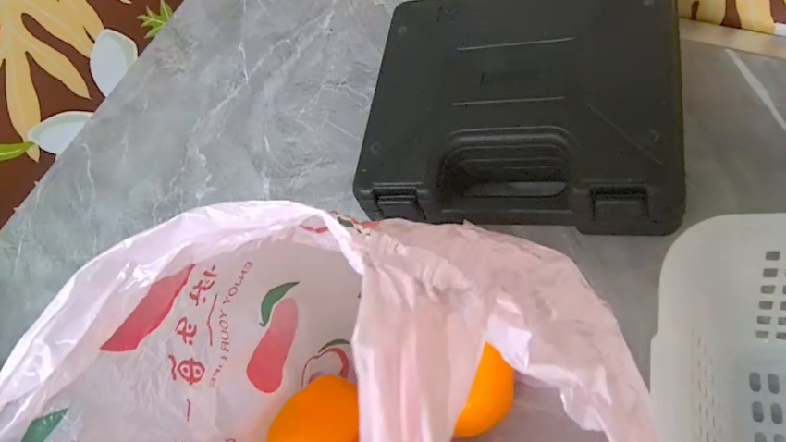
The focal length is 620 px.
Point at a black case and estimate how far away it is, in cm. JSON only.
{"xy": [524, 119], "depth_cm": 44.0}
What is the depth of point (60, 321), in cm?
21.8
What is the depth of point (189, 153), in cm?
64.0
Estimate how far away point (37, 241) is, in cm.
65.1
